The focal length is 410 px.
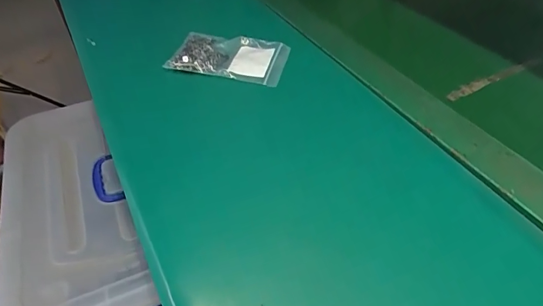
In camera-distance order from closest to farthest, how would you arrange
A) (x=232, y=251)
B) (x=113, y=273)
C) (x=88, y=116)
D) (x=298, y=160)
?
(x=298, y=160), (x=113, y=273), (x=232, y=251), (x=88, y=116)

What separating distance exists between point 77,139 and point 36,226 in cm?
24.5

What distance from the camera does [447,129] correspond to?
425 millimetres

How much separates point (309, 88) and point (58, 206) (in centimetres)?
78.3

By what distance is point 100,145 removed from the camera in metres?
1.06

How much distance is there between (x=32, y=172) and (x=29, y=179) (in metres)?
0.02

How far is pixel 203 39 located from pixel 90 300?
47.3 cm

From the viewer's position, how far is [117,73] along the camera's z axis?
87.5 centimetres

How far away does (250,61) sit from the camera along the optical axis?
53.2cm

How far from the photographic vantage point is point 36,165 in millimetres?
1083

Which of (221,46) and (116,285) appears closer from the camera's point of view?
(221,46)

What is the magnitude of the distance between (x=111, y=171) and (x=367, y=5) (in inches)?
30.13

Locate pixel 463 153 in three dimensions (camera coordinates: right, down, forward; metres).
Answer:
(0.194, 0.000, 0.410)

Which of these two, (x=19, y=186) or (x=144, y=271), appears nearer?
(x=144, y=271)

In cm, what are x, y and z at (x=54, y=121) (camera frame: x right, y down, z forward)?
(-56.7, -8.3, 106.2)

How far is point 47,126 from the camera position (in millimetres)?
1075

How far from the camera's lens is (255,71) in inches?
20.53

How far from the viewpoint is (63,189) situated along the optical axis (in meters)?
1.00

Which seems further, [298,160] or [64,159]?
[64,159]

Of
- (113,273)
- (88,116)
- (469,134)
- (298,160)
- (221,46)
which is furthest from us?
(88,116)

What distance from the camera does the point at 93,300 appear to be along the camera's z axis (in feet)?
2.25

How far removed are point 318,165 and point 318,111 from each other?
113 mm

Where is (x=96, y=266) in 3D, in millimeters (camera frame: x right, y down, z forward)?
(-322, 209, 748)
